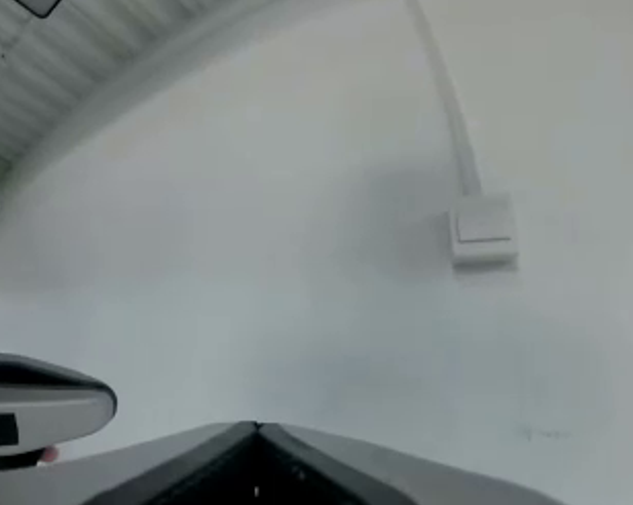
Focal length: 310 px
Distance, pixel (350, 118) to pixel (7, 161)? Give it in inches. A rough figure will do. 118 inches
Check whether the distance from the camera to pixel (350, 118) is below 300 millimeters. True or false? false
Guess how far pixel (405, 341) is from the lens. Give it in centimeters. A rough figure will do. 42 centimeters
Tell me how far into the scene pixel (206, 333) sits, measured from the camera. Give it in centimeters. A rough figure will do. 54 centimeters
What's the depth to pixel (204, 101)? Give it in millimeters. 801 millimeters
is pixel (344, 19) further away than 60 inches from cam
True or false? false
